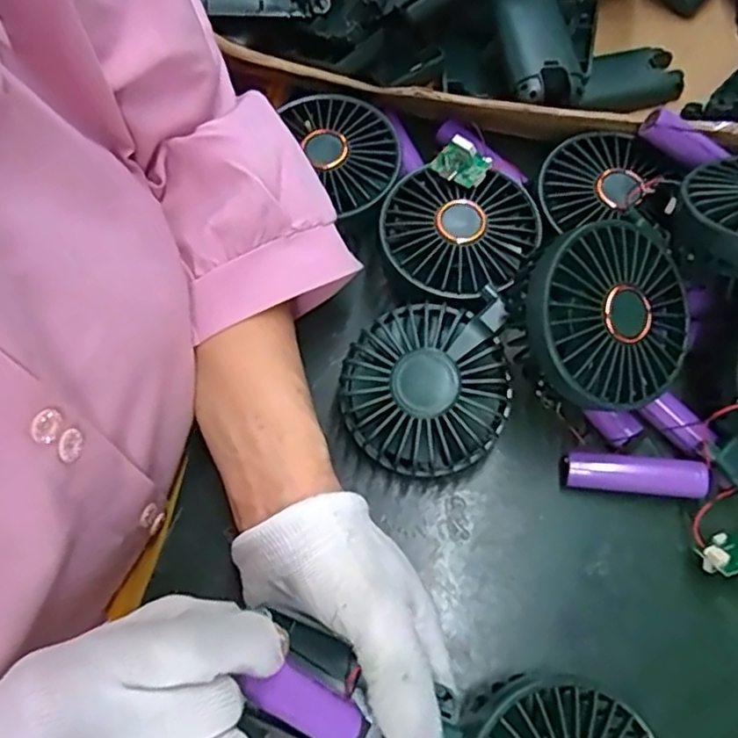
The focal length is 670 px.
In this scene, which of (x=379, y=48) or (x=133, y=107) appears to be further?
(x=379, y=48)

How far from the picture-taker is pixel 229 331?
32.9 centimetres

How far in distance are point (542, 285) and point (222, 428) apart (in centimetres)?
16.3

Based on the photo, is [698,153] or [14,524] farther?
[698,153]

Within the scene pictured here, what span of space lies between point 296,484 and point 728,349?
0.26 metres

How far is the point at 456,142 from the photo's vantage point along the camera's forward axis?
365 mm

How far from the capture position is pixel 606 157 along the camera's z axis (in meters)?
0.38

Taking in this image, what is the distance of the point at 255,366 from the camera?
31.9 cm

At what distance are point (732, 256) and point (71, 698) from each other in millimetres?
304

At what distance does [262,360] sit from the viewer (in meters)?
0.32

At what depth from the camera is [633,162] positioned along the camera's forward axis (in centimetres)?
37.7

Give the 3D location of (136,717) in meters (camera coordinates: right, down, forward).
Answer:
(-0.071, 0.107, 0.206)

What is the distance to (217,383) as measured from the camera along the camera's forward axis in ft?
1.07

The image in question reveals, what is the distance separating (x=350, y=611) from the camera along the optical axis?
264mm

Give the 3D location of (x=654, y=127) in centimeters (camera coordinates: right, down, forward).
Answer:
(15.3, -13.0, 36.0)

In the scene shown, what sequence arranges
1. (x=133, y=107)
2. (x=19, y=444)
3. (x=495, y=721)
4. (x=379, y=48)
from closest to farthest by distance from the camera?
1. (x=19, y=444)
2. (x=495, y=721)
3. (x=133, y=107)
4. (x=379, y=48)

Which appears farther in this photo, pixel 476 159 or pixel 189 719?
pixel 476 159

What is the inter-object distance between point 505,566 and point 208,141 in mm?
257

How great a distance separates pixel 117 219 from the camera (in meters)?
0.27

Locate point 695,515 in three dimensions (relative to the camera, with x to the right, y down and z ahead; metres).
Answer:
(0.162, 0.073, 0.333)

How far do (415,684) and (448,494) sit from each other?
12.0 centimetres

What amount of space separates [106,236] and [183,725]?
177 mm

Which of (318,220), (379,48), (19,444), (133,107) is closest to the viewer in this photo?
(19,444)
